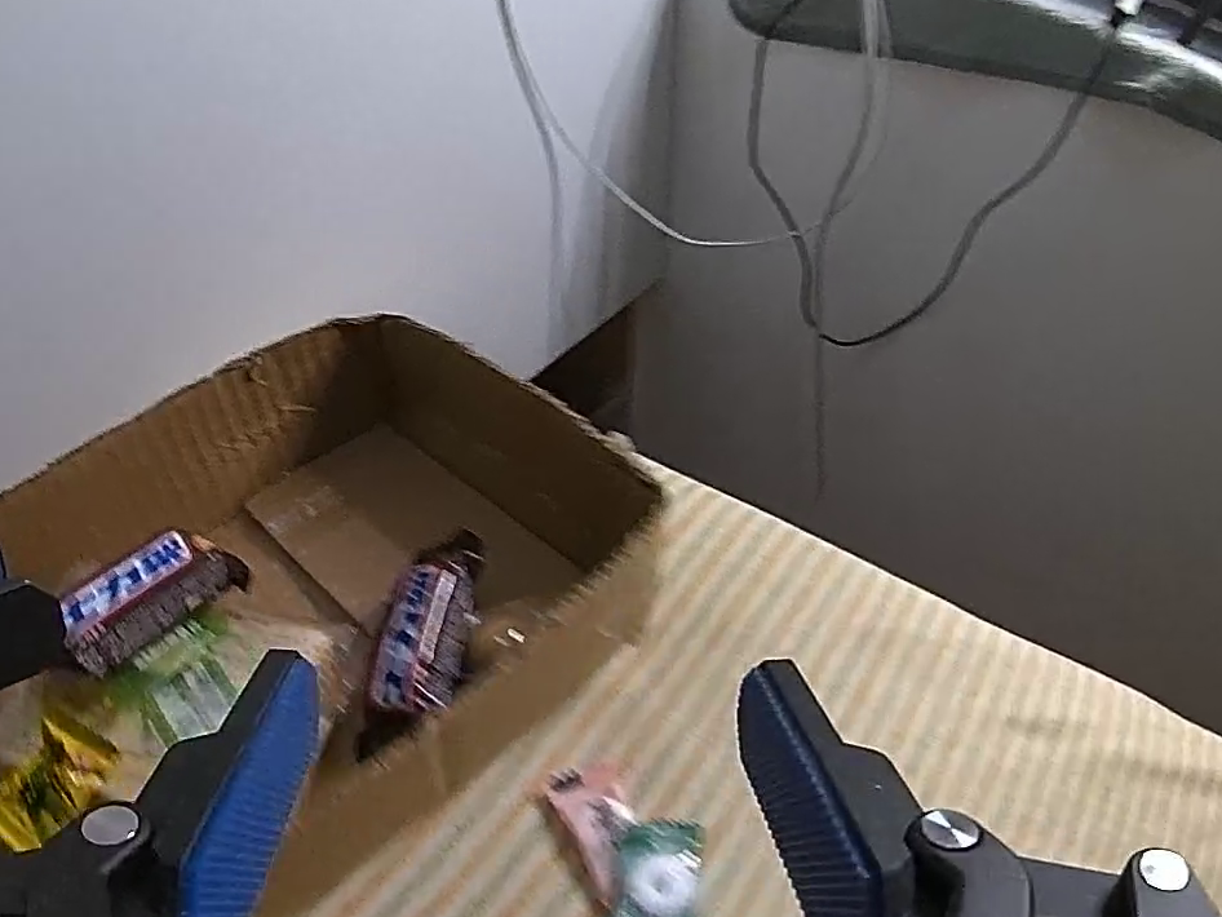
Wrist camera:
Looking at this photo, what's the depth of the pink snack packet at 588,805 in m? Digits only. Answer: 0.225
